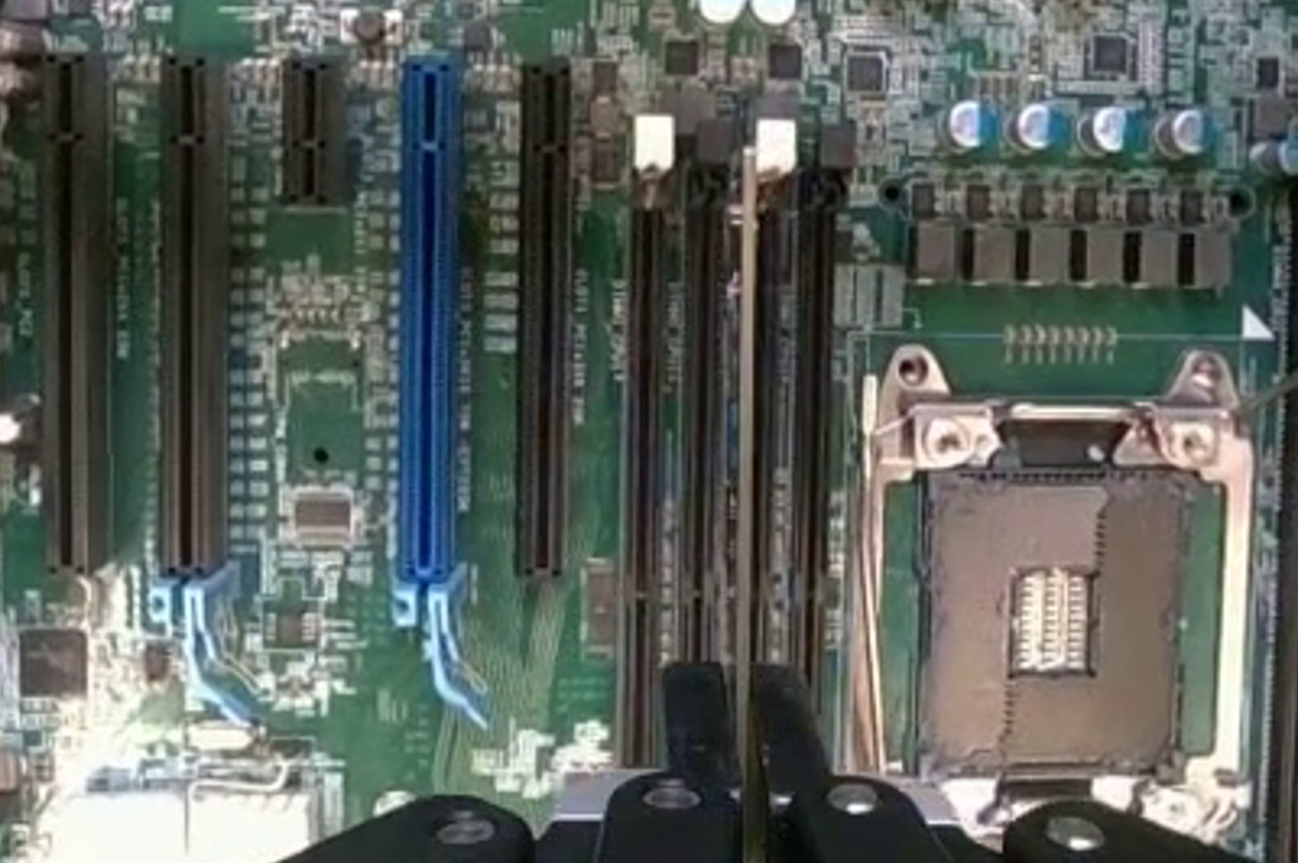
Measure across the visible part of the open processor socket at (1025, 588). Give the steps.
Physical size ≈ 7.7 cm
Endpoints: (850, 585), (1249, 594)
Size in the image = √((1249 - 850)² + (594 - 585)²) = 399 px
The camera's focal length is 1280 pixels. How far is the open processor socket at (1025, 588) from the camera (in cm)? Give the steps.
Depth = focal length × physical size / size in the image = 1280 × 7.7 / 399 = 24.7 cm
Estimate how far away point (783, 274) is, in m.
0.230
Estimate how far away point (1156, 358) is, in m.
0.238
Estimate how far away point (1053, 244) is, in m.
0.230
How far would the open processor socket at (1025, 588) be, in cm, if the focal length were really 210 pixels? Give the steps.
Depth = focal length × physical size / size in the image = 210 × 7.7 / 399 = 4.1 cm
